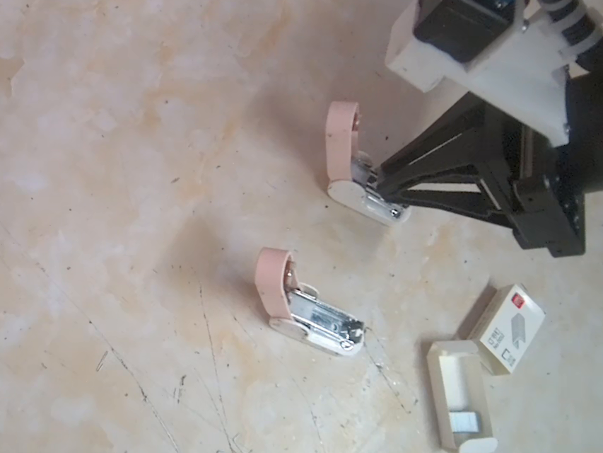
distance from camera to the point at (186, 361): 11 inches
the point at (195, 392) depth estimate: 11 inches
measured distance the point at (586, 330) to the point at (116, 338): 14 inches
